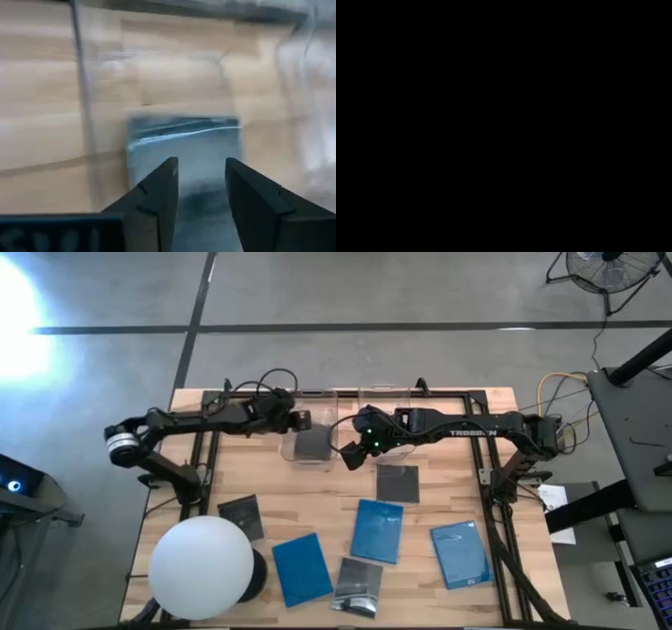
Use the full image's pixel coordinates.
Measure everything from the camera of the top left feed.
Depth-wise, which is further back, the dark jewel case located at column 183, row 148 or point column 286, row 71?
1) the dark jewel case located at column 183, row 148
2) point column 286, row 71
2

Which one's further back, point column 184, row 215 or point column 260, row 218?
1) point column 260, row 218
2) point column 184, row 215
2

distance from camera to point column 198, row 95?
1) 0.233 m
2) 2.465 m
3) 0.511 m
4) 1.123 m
1

